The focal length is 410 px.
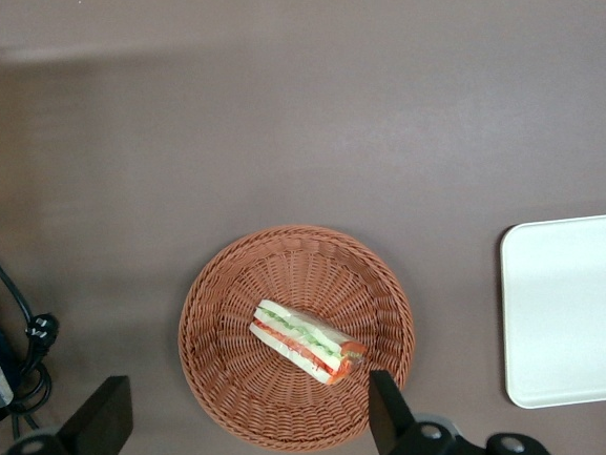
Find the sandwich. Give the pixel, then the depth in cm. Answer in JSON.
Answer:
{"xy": [306, 343], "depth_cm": 45.6}

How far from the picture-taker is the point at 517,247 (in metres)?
0.55

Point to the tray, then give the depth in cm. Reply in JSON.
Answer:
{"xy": [577, 309], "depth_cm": 55.8}

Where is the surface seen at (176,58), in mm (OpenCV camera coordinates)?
(-161, -215, 525)

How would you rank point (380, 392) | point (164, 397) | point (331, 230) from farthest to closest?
1. point (164, 397)
2. point (331, 230)
3. point (380, 392)

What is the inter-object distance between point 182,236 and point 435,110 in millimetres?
373

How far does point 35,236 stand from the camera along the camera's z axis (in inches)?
21.29

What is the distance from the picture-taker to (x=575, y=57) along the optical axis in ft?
1.75

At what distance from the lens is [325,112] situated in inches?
20.99

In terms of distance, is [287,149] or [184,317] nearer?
[184,317]

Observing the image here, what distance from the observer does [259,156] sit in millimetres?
536

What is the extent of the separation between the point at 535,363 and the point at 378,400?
545 millimetres

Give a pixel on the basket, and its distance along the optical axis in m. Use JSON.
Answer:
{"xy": [214, 376], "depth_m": 0.528}

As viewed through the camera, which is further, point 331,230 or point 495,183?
point 495,183

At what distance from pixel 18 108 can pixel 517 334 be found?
2.396 feet

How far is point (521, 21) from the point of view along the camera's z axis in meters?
0.53

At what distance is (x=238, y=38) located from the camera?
524 mm

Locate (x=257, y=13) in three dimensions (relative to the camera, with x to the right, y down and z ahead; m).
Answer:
(-0.057, -0.271, 0.523)

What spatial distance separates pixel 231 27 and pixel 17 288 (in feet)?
1.46

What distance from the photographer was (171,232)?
54.2cm
